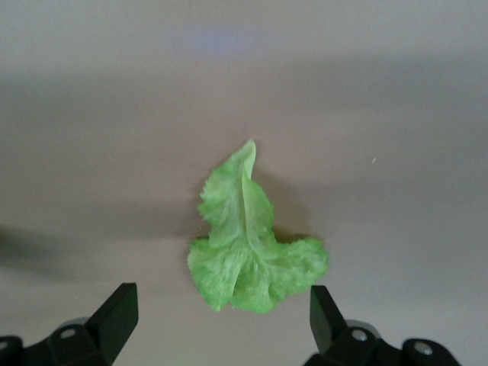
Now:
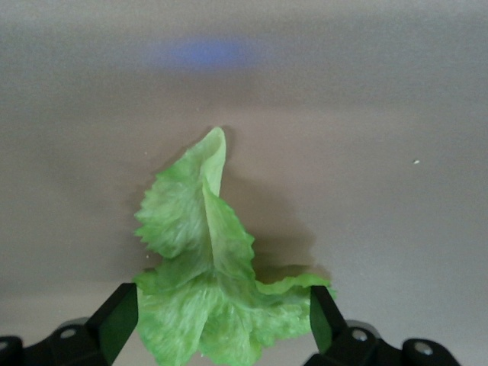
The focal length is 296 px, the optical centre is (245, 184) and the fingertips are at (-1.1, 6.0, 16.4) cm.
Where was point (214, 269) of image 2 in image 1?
[246, 233]
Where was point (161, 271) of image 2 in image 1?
[211, 234]
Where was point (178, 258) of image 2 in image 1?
[223, 225]
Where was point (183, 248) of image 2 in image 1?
[226, 218]
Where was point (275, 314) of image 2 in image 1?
[286, 269]
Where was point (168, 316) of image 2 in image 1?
[215, 267]
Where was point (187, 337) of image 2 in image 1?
[226, 283]
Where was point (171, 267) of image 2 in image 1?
[218, 231]
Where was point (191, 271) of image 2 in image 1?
[230, 235]
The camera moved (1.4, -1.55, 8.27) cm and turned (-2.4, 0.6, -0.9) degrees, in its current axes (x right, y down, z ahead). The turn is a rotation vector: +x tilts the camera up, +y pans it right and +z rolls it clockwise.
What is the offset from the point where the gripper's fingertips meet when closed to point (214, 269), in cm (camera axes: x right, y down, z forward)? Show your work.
In image 1: (246, 233)
Lens distortion: small
With the camera's turn undone = (246, 233) rotated by (2.4, -0.6, 0.9) degrees = (242, 220)
Parallax in y = 220 - 269 = -49 px
Pixels from centre = 220 - 184 = 36 px
Depth = (focal length * move down - pixels from centre * move ahead) / parallax = (296 * (-1.55) - 36 * 8.27) / (-49) = (-458.8 - 297.72) / (-49) = -756.52 / (-49) = 15.4 cm
Right of the camera = (x - centre x) * depth / focal length = (214 - 245) * 15.4 / 296 = -1.6 cm
Down from the camera = (y - centre y) * depth / focal length = (269 - 184) * 15.4 / 296 = 4.4 cm
Offset = (right, down, depth) - fingertips = (-1.6, 4.4, 15.4) - (-1.1, 6.0, 16.4) = (-0.5, -1.6, -1.0) cm
Would closing now pinch that exact spot? maybe
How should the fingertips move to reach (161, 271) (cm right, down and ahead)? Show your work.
In image 1: (211, 234)
Lens distortion: small
With the camera's turn undone = (211, 234) rotated by (2.4, -0.6, 0.9) degrees = (207, 221)
Parallax in y = 221 - 271 = -50 px
Pixels from centre = 221 - 184 = 37 px
Depth = (focal length * move down - pixels from centre * move ahead) / parallax = (296 * (-1.55) - 37 * 8.27) / (-50) = (-458.8 - 305.99) / (-50) = -764.79 / (-50) = 15.3 cm
Right of the camera = (x - centre x) * depth / focal length = (161 - 245) * 15.3 / 296 = -4.3 cm
Down from the camera = (y - centre y) * depth / focal length = (271 - 184) * 15.3 / 296 = 4.5 cm
Offset = (right, down, depth) - fingertips = (-4.3, 4.5, 15.3) - (-1.1, 6.0, 16.4) = (-3.2, -1.5, -1.1) cm
Would closing now pinch that exact spot? maybe
